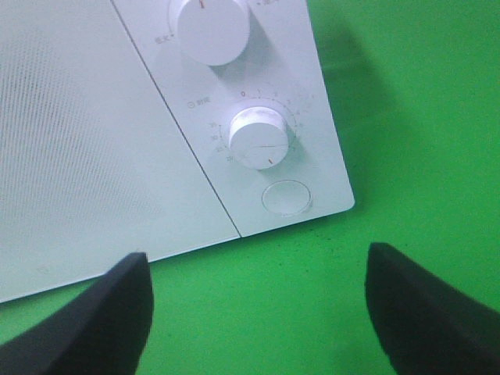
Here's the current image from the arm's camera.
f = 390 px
How far does the round button located at (287,198) sit to either side of the jaws?
right: 3.0 cm
find the forward offset of the round button located at (287,198) from the fingertips along the gripper's axis
about 15.9 cm
